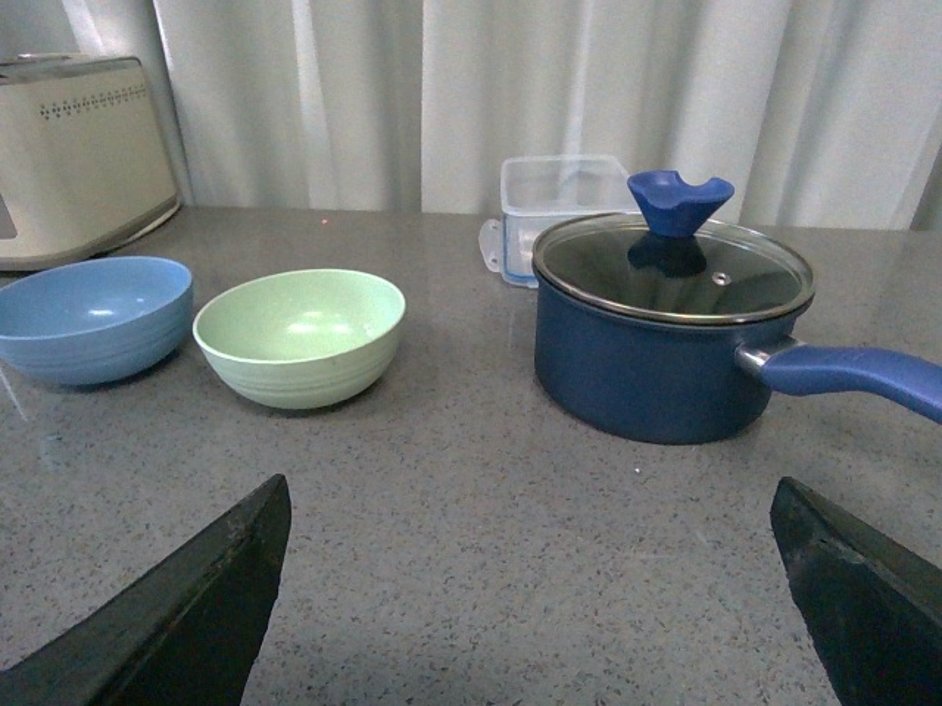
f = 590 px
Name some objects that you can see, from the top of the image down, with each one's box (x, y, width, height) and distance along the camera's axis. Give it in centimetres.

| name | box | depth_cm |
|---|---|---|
| white curtain | [0, 0, 942, 229] | 66.2 |
| beige toaster | [0, 54, 180, 217] | 57.8 |
| clear plastic container | [478, 154, 159, 133] | 69.1 |
| blue pot with lid | [533, 171, 409, 273] | 29.7 |
| blue bowl | [0, 256, 193, 129] | 45.3 |
| light green bowl | [193, 269, 213, 140] | 43.0 |

